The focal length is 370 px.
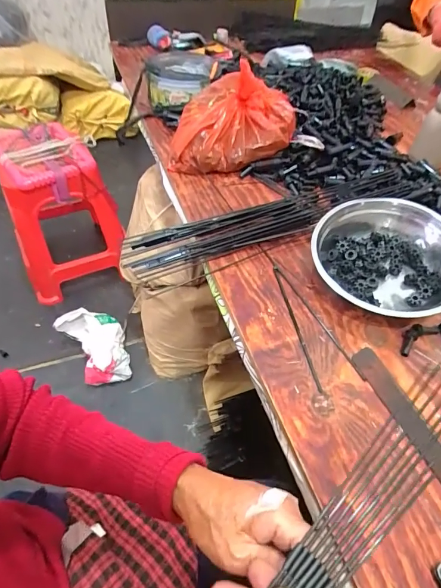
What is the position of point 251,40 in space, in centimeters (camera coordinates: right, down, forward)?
(11.7, -91.7, 137.1)

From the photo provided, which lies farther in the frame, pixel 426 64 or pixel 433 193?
pixel 426 64

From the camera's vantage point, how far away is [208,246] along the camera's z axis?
24.10 inches

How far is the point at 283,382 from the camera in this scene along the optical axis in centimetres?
46.3

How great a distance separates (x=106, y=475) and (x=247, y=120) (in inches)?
26.85

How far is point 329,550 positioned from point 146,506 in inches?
6.20

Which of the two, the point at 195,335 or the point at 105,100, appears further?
the point at 105,100

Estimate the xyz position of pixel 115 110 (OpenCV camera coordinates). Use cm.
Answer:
(-60.9, -106.9, 224.6)

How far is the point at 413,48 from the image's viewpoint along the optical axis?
161.2 centimetres

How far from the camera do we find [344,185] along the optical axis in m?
0.723

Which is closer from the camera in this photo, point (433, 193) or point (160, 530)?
point (160, 530)

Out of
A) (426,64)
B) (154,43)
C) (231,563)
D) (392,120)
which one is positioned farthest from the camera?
(426,64)

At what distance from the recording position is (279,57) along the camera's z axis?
1.170m

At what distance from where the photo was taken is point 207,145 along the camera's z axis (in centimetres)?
73.8

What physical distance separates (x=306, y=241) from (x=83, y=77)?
2.107 m

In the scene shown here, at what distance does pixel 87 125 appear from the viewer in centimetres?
229.2

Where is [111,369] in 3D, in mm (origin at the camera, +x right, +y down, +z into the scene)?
(-353, 248, 1220)

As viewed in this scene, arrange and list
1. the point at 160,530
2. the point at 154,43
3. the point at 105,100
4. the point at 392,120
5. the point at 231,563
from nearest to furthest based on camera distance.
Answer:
the point at 231,563
the point at 160,530
the point at 392,120
the point at 154,43
the point at 105,100

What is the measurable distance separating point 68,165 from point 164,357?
0.702 m

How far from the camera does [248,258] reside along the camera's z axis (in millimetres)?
611

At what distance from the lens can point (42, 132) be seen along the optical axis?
53.70 inches

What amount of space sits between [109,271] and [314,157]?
1.053 m

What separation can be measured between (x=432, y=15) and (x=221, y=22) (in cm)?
69.9
